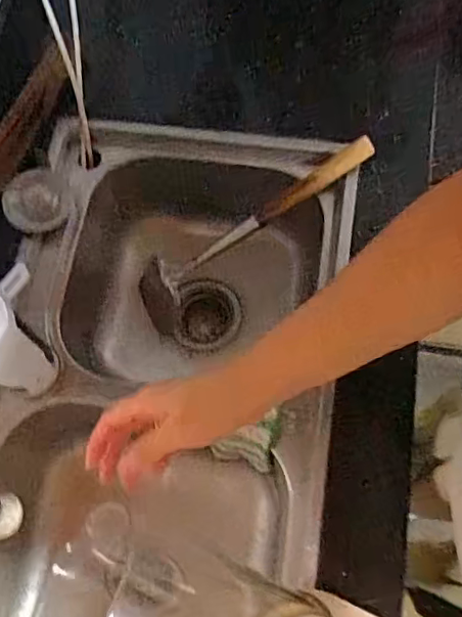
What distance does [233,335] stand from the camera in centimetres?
90.5

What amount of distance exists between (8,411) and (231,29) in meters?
0.638

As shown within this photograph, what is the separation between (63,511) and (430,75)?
31.61 inches

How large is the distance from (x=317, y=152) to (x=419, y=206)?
353 mm

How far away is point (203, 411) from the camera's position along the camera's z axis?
455 mm

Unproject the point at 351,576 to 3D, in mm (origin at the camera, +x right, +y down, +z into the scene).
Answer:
(144, 324, 720)

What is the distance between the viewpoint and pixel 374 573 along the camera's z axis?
71.8 centimetres

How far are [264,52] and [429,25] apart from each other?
0.239 meters

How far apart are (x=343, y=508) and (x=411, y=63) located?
0.623 m

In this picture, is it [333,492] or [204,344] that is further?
[204,344]

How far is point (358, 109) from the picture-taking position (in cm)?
92.7

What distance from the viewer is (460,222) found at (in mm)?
429

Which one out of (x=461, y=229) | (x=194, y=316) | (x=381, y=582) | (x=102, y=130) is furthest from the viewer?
(x=194, y=316)

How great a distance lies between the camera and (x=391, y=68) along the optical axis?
2.890 ft

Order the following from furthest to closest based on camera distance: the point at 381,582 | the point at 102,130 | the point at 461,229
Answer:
the point at 102,130 → the point at 381,582 → the point at 461,229

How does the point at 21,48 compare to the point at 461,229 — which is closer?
the point at 461,229

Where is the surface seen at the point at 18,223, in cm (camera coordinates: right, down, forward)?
(-25.5, -10.1, 72.9)

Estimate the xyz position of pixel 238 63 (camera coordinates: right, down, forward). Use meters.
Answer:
(0.011, -0.373, 0.941)

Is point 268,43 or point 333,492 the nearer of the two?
point 333,492

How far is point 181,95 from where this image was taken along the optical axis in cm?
95.2

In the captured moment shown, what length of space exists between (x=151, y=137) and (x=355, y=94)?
1.061ft

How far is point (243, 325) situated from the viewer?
2.985 feet

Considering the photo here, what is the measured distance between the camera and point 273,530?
30.13 inches
